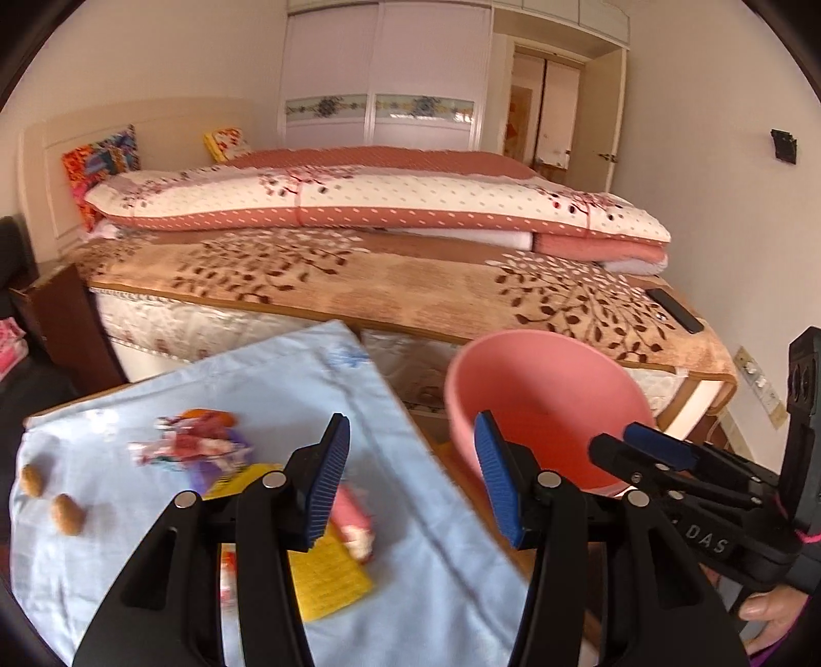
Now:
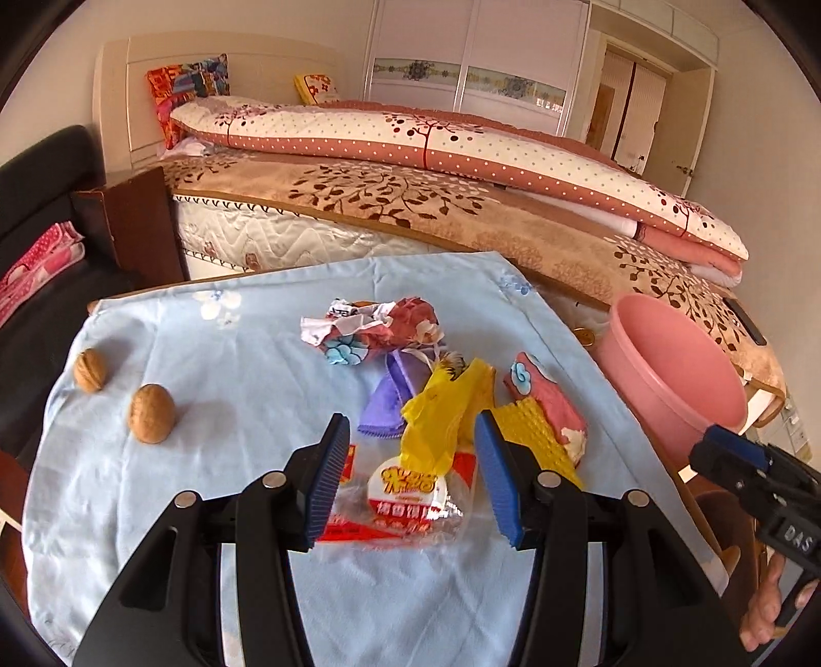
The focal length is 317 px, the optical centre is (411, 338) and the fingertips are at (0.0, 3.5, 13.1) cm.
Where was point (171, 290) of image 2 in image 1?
[73, 408]
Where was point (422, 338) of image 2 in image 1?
[209, 452]
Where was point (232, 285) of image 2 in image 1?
[110, 401]
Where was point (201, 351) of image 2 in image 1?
[93, 462]
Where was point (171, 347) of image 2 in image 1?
[76, 459]
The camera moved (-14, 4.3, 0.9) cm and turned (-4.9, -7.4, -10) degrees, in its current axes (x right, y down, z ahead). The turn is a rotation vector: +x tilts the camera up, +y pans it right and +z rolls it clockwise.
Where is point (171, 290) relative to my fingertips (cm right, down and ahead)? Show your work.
In image 1: (73, 408)
Lens distortion: too large to triangulate
Estimated depth: about 23.7 cm
Right of the camera: about -23.1 cm
Down from the camera: about -4.6 cm
From the fingertips = (right, down, depth) - fingertips = (-23.1, -4.6, 23.7) - (0.0, 3.5, 13.1) = (-23.1, -8.1, 10.6) cm
Would closing now pinch that exact spot? no
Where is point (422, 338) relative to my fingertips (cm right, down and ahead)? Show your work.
In image 1: (209, 452)
Lens distortion: too large to triangulate
Estimated depth: about 20.2 cm
Right of the camera = (x - centre x) * depth / focal length = (422 - 411) * 20.2 / 317 = 0.7 cm
Down from the camera = (y - centre y) * depth / focal length = (338 - 338) * 20.2 / 317 = 0.0 cm
From the fingertips = (right, down, depth) - fingertips = (0.7, 0.0, 20.2) - (0.0, 3.5, 13.1) = (0.7, -3.5, 7.1) cm
Would closing now pinch that exact spot? no
